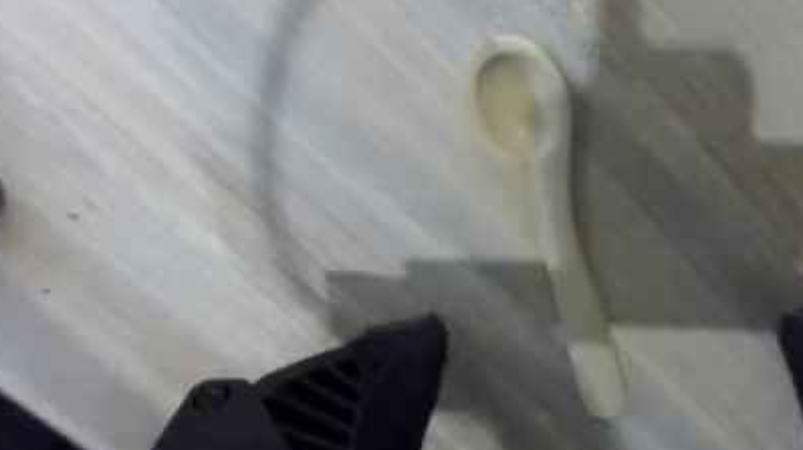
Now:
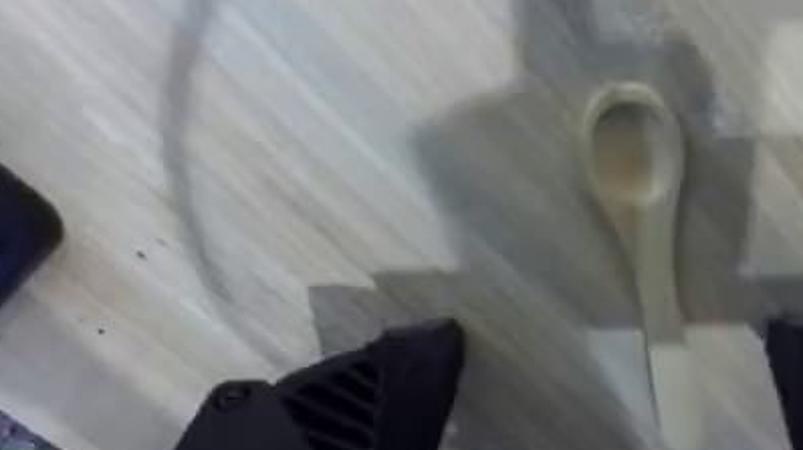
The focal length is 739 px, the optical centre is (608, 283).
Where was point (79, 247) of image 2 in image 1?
[20, 209]
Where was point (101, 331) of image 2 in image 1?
[48, 291]
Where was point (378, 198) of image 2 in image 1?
[285, 160]
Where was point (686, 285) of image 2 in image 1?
[597, 248]
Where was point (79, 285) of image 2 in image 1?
[24, 247]
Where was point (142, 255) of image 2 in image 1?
[73, 216]
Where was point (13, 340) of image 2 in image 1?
out of view
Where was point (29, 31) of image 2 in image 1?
out of view
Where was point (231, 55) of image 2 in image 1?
[132, 19]
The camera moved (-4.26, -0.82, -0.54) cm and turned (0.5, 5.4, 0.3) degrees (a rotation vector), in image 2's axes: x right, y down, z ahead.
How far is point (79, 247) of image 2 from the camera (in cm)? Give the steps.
In image 1: (20, 209)
Lens distortion: small
With the camera's turn undone = (20, 209) rotated by (-0.5, -5.4, -0.3) degrees = (-103, 213)
Disparity in x = -103 − 79 = -182 px
Pixels from centre = -103 − 608 = -711 px
Depth = (focal length × move right − pixels from centre × move ahead) ÷ disparity = (739 × (-4.26) − (-711) × (-0.54)) ÷ (-182) = (-3148.14 − 383.94) ÷ (-182) = -3532.08 ÷ (-182) = 19.4 cm
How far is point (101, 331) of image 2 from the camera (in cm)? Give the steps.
In image 1: (48, 291)
Lens distortion: small
With the camera's turn undone = (48, 291) rotated by (-0.5, -5.4, -0.3) degrees = (-70, 302)
Disparity in x = -70 − 101 = -171 px
Pixels from centre = -70 − 608 = -678 px
Depth = (focal length × move right − pixels from centre × move ahead) ÷ disparity = (739 × (-4.26) − (-678) × (-0.54)) ÷ (-171) = (-3148.14 − 366.12) ÷ (-171) = -3514.26 ÷ (-171) = 20.6 cm
